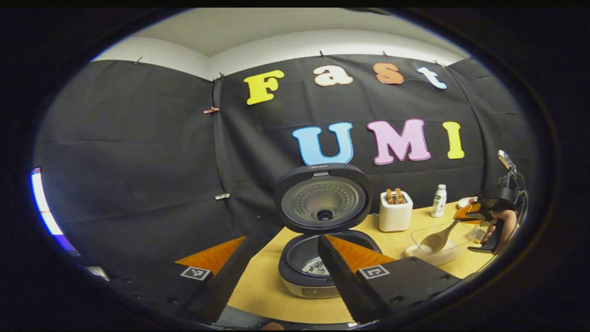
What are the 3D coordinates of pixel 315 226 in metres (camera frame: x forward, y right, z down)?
(0.441, 0.060, 0.191)

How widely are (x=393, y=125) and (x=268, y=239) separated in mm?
1128

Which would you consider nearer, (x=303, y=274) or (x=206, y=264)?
(x=206, y=264)

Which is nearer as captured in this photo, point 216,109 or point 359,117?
point 359,117

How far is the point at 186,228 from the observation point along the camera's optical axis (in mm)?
727

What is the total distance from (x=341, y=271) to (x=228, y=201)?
3.589ft

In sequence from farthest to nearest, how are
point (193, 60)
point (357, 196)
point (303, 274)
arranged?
point (193, 60) → point (357, 196) → point (303, 274)

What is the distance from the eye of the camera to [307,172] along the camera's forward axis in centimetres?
35.3

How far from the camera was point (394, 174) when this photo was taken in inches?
32.22

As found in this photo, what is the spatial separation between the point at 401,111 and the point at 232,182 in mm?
1169

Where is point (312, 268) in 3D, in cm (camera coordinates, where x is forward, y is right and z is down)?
(37.7, 5.2, 31.5)

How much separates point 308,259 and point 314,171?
289mm

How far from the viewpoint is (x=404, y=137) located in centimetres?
79.1

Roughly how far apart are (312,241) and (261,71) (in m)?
1.171

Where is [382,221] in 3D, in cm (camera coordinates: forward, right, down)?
(60.8, 37.3, 26.1)

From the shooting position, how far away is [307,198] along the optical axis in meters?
0.415

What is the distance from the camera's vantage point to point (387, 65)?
77.6cm

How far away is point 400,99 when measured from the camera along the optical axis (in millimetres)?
780

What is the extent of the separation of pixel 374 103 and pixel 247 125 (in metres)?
0.785

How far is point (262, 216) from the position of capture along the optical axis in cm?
102.9

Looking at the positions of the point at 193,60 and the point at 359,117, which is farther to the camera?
the point at 193,60

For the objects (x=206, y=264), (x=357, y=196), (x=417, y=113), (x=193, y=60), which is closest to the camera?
(x=206, y=264)

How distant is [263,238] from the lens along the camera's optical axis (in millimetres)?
1038
